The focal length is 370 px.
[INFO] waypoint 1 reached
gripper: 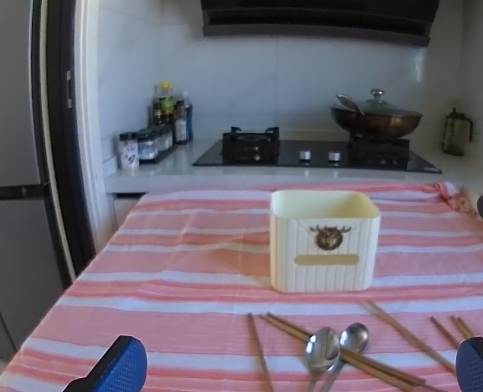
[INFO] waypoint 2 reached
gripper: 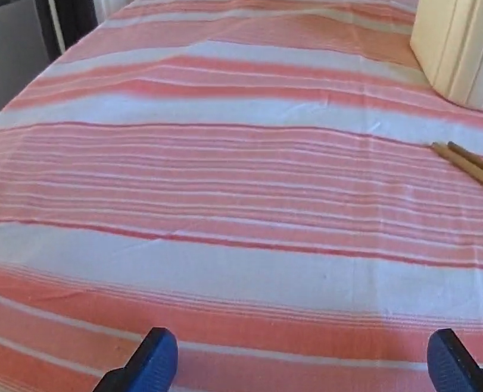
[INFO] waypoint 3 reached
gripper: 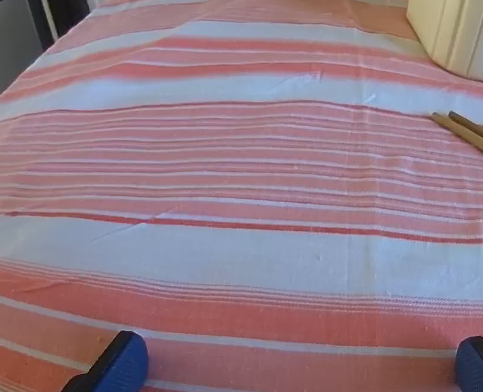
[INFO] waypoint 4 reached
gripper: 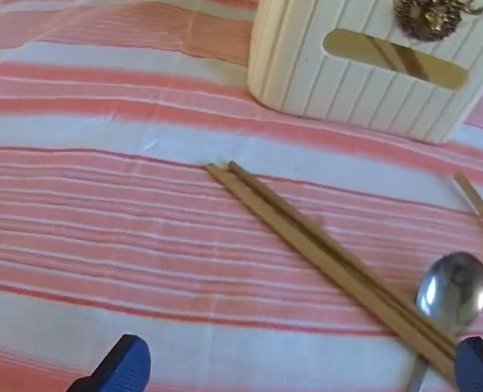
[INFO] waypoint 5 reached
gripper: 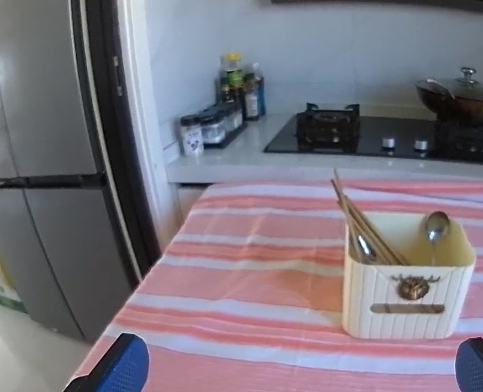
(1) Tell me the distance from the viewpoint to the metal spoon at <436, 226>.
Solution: 46.2 centimeters
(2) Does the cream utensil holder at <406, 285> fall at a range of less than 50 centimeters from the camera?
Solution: yes
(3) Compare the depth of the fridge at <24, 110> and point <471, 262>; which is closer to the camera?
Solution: point <471, 262>
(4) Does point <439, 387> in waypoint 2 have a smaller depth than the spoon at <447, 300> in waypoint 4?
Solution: yes
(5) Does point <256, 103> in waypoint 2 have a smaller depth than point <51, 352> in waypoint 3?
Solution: no
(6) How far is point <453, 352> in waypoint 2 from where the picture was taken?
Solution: 8.4 centimeters
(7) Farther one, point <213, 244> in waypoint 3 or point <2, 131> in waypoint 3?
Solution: point <2, 131> in waypoint 3
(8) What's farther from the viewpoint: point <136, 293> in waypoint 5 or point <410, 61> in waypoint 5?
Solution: point <410, 61> in waypoint 5
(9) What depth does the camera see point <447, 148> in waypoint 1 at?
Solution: 131.1 centimeters
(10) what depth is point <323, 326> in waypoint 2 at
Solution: 12.0 centimeters
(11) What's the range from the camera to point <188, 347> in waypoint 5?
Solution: 46.3 centimeters
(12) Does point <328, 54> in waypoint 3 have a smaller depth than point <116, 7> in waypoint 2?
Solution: yes
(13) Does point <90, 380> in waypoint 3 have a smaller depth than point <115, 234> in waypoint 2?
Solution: yes
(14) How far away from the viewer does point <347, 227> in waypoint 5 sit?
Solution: 46.2 centimeters
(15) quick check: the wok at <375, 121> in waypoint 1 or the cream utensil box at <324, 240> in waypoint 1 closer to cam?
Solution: the cream utensil box
